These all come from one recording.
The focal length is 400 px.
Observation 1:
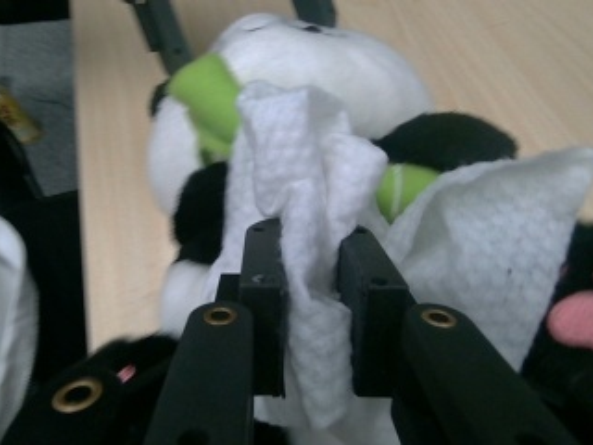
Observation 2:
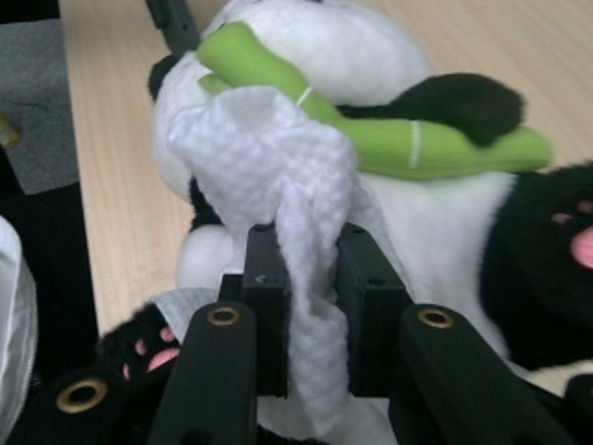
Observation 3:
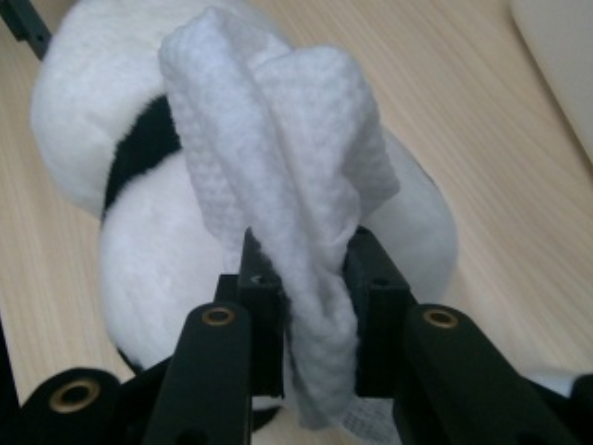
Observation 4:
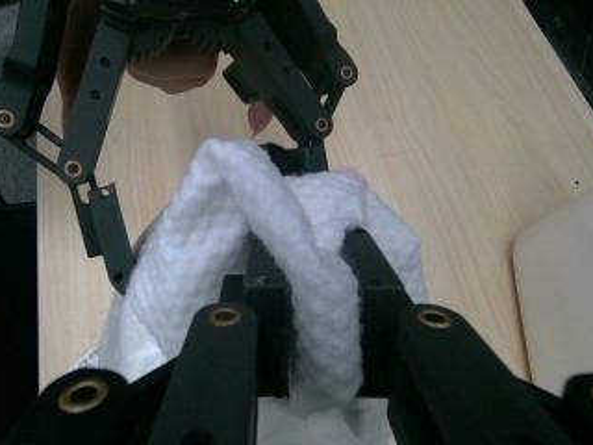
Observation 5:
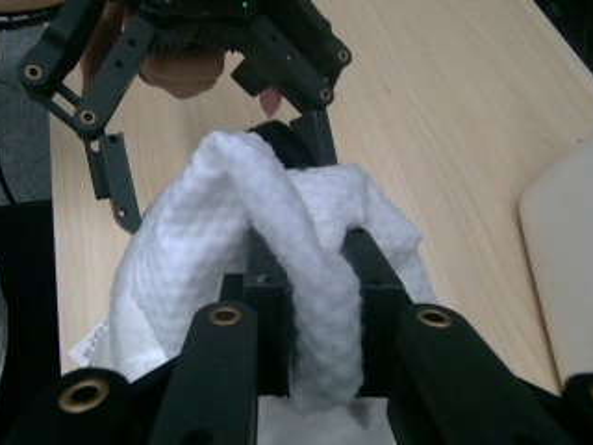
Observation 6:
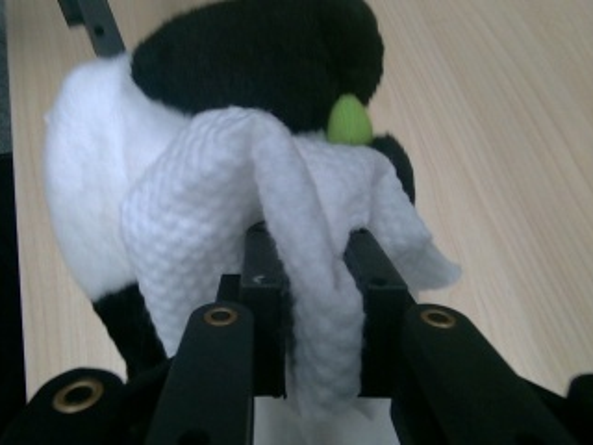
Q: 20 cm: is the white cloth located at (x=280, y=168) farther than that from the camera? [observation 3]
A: No
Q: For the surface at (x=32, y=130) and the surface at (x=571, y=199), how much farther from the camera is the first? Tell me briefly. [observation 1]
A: 101.8 cm behind.
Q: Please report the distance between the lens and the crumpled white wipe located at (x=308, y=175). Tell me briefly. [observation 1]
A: The camera is 9.8 cm from the crumpled white wipe located at (x=308, y=175).
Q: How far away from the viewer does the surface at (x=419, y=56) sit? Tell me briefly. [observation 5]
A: Approximately 47.5 cm.
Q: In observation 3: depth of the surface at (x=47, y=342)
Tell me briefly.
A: Approximately 22.0 cm.
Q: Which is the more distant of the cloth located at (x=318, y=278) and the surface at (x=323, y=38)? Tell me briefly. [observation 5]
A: Probably the surface at (x=323, y=38).
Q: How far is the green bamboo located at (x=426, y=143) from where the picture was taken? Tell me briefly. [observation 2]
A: It's 13.7 cm away.
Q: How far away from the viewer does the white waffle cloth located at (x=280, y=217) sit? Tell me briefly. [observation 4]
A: 7.8 cm or so.
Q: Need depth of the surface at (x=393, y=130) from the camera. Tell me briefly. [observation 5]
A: That's 41.8 cm.
